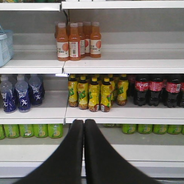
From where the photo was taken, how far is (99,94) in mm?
1097

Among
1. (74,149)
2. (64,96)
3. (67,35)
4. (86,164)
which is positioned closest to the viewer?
(74,149)

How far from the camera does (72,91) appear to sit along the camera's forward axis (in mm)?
1124

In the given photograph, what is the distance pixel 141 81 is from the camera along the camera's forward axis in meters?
1.125

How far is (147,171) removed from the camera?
1.175 meters

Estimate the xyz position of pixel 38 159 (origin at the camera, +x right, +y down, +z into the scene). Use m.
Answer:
(-0.317, 0.393, 1.121)

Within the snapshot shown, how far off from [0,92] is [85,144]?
1.166m

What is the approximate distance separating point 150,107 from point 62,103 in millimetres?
551

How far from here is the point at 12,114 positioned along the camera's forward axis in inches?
42.79

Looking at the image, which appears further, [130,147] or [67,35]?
[130,147]

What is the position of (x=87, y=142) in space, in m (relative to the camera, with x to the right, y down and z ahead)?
(-0.002, 0.024, 0.092)

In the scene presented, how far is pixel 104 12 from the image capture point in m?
1.147

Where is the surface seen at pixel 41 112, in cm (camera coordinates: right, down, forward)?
(-29.7, 12.0, 111.8)

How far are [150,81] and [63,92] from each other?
59.5 centimetres

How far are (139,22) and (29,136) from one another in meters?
1.037

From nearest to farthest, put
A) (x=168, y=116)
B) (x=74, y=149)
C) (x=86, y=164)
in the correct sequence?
(x=74, y=149) < (x=86, y=164) < (x=168, y=116)

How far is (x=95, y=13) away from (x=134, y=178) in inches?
47.73

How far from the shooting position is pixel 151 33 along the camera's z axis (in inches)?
47.61

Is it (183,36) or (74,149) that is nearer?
(74,149)

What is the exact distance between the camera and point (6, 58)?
3.155ft

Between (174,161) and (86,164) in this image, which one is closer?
(86,164)

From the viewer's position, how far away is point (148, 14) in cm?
116.4

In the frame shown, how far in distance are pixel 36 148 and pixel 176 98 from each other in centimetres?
91.2
